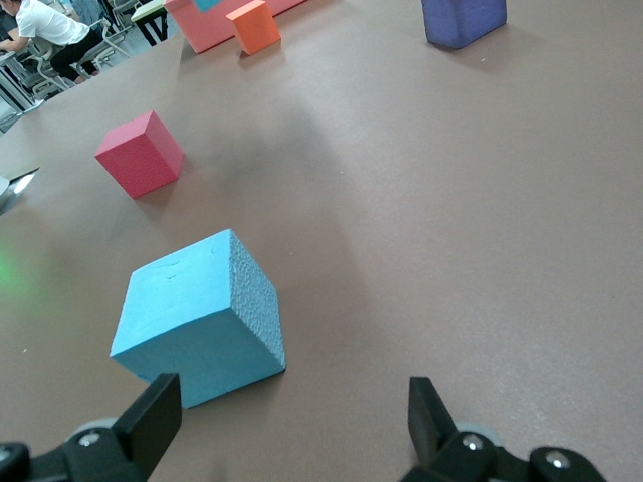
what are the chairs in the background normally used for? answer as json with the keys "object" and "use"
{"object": "chair", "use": "sitting"}

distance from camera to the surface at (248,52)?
645 millimetres.

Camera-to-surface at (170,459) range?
195 millimetres.

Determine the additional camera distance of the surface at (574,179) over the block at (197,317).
55 millimetres.

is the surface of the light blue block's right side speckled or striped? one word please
speckled

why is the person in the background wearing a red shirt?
the person's shirt is actually white, not red.

